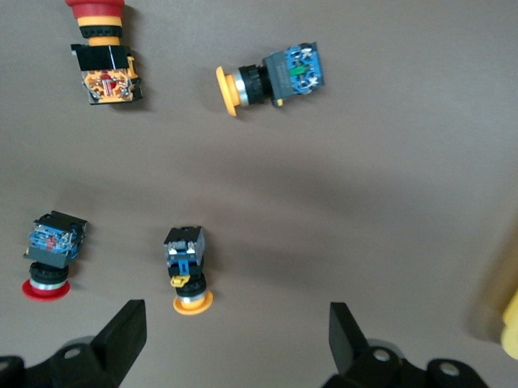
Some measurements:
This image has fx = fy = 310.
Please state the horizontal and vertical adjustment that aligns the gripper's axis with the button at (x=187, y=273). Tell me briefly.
It's 5.5 cm left and 2.5 cm down.
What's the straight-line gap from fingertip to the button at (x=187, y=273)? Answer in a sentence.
The straight-line distance between the gripper tips and the button at (x=187, y=273) is 13.2 cm.
